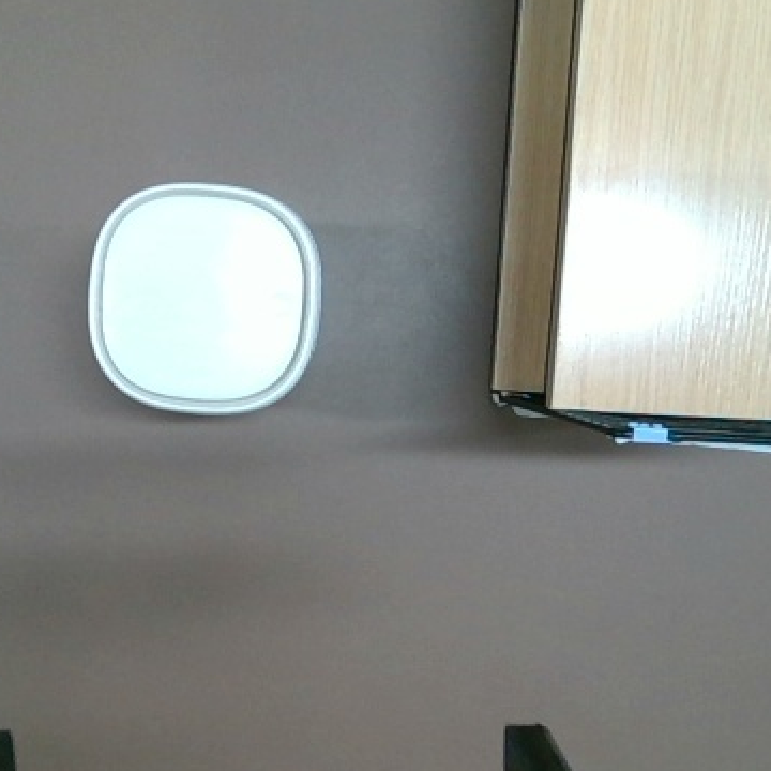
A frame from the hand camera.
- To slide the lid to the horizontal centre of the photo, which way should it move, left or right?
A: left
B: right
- B
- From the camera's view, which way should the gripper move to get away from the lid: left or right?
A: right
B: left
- A
